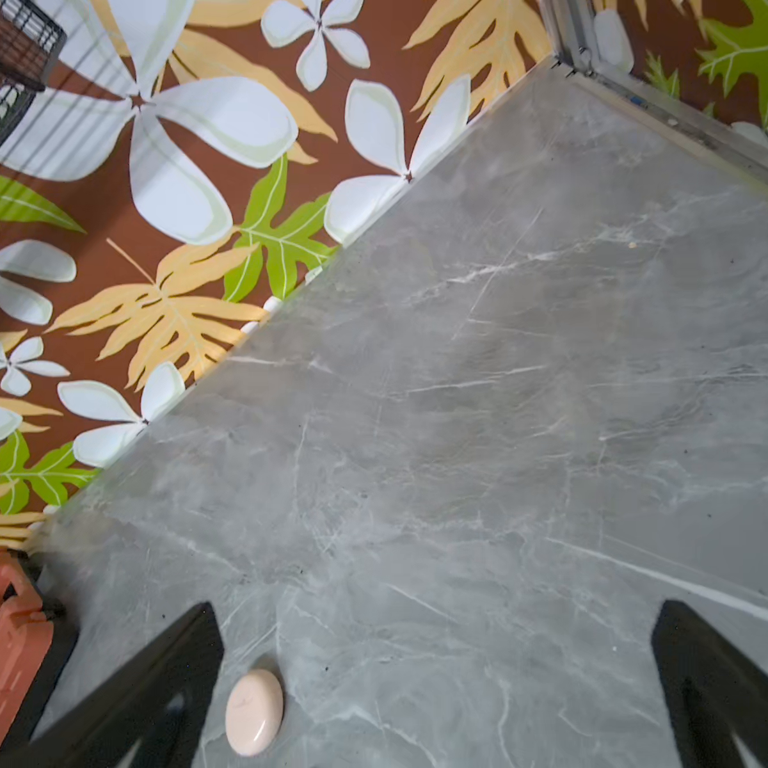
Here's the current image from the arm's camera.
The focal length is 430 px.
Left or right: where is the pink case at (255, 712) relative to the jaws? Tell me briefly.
Relative to the gripper, the pink case at (255, 712) is on the left.
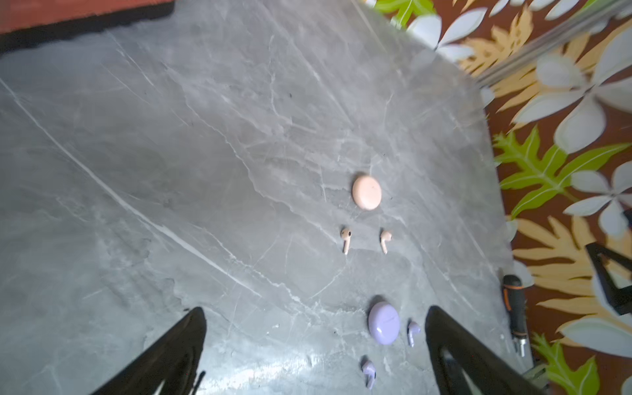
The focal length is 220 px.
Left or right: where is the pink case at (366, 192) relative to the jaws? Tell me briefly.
Relative to the gripper, the pink case at (366, 192) is on the right.
